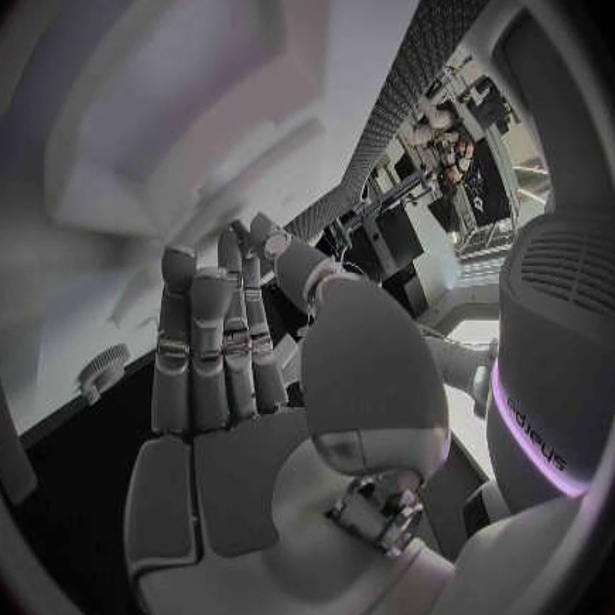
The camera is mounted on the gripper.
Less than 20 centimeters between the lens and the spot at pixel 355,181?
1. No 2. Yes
1.

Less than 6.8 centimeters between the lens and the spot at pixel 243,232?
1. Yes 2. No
2.

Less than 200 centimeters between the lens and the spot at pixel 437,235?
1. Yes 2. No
2.

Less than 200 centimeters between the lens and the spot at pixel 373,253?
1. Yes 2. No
1.

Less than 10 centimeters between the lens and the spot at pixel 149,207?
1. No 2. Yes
2.

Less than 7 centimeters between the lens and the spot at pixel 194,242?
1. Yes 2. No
2.

